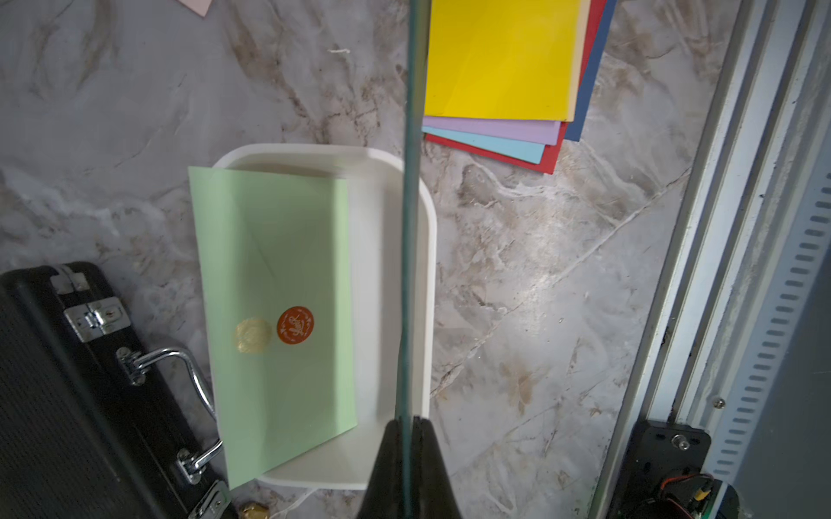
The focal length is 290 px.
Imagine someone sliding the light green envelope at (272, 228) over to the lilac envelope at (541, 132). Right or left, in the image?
right

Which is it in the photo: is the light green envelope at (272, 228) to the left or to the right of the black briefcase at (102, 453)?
right

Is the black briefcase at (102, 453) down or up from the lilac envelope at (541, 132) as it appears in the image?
down

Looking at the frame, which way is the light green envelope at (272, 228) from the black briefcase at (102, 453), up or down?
up

